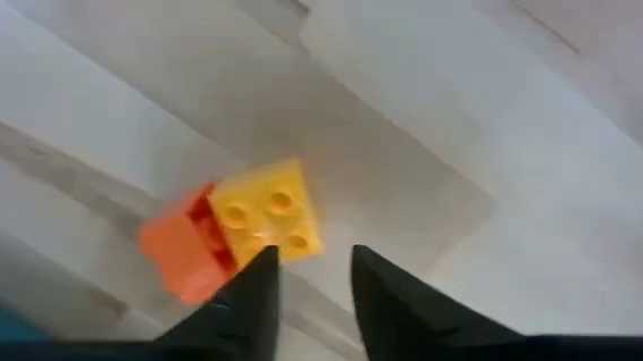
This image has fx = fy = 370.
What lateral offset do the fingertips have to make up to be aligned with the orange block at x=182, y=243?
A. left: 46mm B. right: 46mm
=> A. left: 46mm
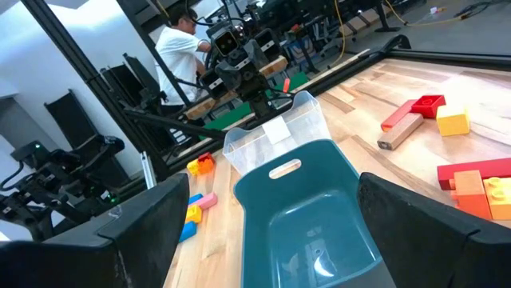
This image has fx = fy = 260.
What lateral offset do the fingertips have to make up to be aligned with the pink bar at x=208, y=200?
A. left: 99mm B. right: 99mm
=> A. left: 99mm
